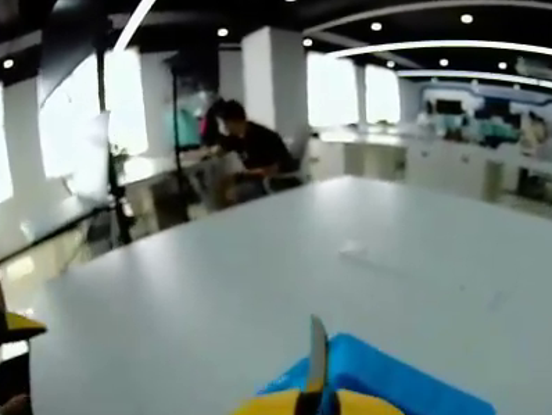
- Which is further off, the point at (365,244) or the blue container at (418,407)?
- The point at (365,244) is further.
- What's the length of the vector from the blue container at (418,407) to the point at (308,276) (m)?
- approx 0.292 m
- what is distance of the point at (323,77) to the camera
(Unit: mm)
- It's 4820 mm away.
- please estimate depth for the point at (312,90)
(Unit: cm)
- The point at (312,90) sits about 477.1 cm away.
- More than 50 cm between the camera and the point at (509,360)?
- no
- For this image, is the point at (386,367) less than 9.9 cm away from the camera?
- no
